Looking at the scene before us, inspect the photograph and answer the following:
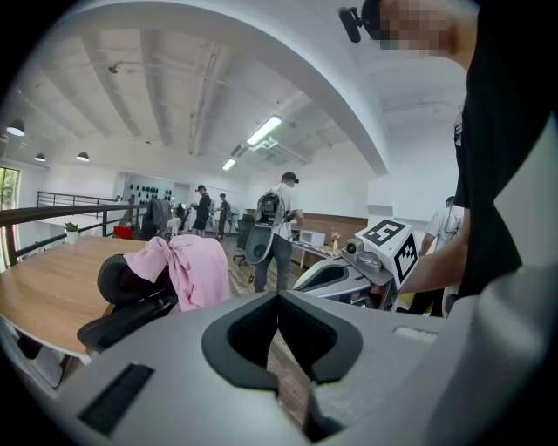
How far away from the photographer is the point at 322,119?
2098 mm

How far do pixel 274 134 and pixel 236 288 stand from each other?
3328 millimetres

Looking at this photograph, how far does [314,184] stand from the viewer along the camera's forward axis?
3.085 metres

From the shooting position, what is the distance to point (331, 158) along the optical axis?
108.91 inches

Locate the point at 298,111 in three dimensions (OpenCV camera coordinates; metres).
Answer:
(0.390, -2.130, 2.031)

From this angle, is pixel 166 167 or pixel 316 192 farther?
pixel 166 167

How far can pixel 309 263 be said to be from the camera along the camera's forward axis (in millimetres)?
2923

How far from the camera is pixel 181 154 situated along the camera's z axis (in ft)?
13.520

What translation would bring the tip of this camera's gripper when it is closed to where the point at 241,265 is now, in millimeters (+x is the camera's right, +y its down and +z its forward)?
(-819, 871, 2735)

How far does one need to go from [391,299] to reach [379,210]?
2.258 meters

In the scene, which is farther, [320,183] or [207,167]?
[207,167]

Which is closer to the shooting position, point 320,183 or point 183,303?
point 183,303

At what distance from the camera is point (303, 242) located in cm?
271.7

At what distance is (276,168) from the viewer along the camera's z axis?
168.67 inches

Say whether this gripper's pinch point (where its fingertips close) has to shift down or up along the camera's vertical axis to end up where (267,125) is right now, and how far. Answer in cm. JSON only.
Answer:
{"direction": "up", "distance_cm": 192.3}

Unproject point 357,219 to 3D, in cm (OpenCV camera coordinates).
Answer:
(148.3, -9.9, 225.9)

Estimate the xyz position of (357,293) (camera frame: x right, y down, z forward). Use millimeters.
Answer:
(102, 89, 143)

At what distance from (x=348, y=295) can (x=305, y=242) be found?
262.0cm

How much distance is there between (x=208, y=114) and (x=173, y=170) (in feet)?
9.497

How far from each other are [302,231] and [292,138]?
89.06 inches

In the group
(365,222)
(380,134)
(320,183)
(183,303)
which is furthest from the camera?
(320,183)

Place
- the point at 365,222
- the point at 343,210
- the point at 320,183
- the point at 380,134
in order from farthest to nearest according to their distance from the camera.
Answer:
the point at 320,183 → the point at 343,210 → the point at 365,222 → the point at 380,134

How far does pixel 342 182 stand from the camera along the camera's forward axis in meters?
2.533

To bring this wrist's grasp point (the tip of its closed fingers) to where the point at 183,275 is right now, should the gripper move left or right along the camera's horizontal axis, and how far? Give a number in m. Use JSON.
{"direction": "left", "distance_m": 0.177}

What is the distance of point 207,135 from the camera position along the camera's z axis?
10.943ft

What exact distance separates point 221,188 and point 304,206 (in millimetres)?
3622

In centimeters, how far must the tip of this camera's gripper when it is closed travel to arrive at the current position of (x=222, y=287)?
26.1
